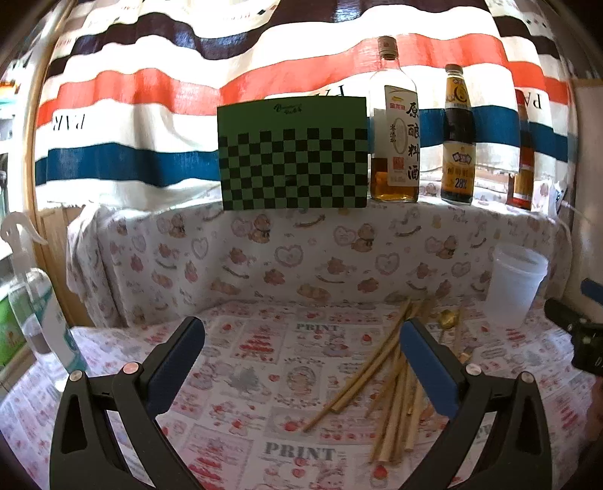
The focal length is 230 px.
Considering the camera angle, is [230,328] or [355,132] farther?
[230,328]

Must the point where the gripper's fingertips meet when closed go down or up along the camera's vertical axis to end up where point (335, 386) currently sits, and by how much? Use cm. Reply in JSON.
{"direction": "down", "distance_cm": 9.3}

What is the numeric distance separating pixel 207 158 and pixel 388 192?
0.272m

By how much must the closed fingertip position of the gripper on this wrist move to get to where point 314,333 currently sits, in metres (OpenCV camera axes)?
(0.018, 0.065, 0.143)

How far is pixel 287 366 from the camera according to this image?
0.727 feet

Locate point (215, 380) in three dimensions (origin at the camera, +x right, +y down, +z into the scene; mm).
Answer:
(-86, 130, 197)

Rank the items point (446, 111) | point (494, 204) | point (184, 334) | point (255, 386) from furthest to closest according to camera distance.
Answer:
point (494, 204) > point (446, 111) > point (255, 386) > point (184, 334)

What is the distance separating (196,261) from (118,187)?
0.597ft

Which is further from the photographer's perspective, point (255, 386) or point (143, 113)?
point (143, 113)

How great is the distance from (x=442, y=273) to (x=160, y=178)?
46.7cm

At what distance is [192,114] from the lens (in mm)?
290

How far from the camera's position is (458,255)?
0.292m

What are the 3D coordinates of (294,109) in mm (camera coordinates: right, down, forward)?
(-6, -158, 222)

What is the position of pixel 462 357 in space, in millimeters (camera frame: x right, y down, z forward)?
(186, 121, 197)

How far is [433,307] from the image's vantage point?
30.1 centimetres

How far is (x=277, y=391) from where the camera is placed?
189mm

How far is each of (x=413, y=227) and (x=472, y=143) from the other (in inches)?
7.28

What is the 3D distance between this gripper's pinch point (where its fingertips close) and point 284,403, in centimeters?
11.2

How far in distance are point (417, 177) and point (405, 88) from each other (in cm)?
13.0

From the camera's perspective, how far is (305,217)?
0.289m

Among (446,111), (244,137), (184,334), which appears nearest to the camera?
(184,334)

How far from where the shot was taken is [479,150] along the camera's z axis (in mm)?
271

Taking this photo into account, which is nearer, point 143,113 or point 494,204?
point 143,113

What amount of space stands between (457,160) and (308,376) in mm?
365

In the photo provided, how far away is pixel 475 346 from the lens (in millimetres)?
210

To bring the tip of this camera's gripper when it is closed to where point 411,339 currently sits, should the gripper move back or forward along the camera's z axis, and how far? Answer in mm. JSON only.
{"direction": "back", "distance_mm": 38}

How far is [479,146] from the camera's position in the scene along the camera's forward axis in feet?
0.883
